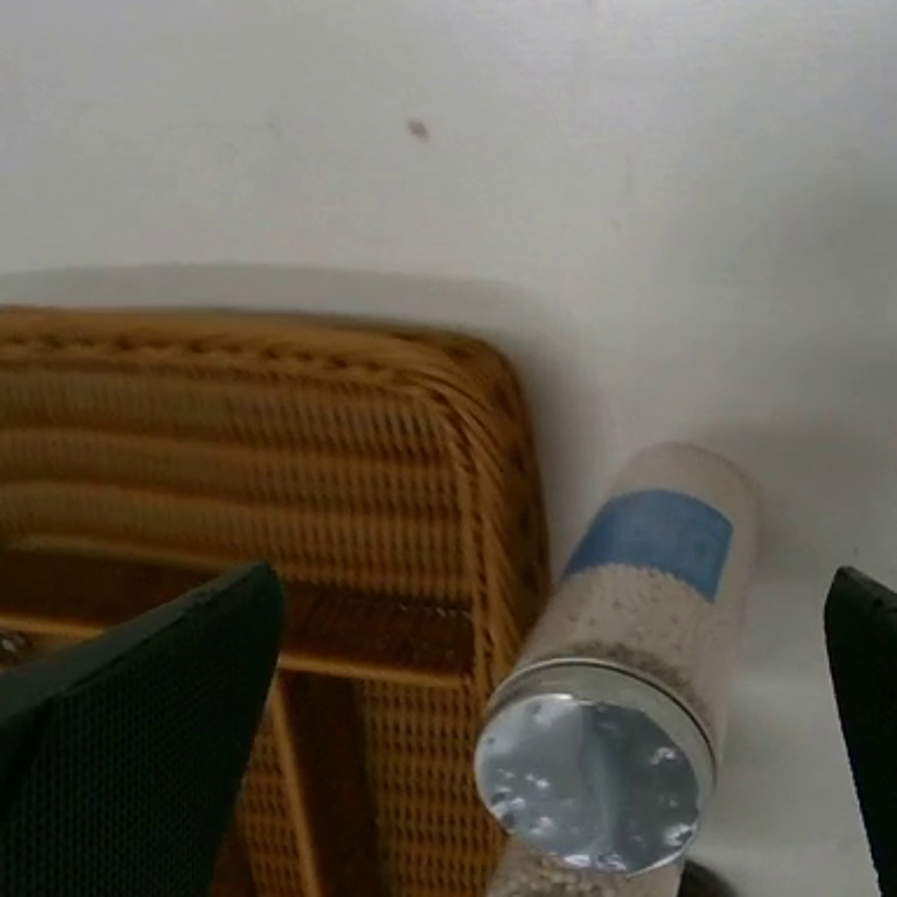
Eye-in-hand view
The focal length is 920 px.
> Which lies at a shorter distance from the camera: the wicker tray or the grey-lidded jar seen at (596, 753)?
a: the grey-lidded jar
b: the wicker tray
a
> How far are the grey-lidded jar seen at (596, 753) and the wicker tray seen at (57, 470) from each other?
a: 31.3 cm
b: 14.9 cm
c: 65.8 cm
a
> How wide is the grey-lidded jar seen at (596, 753) from the gripper's point of view?
a: 12.6 cm
b: 8.2 cm
c: 5.3 cm
d: 19.4 cm
c
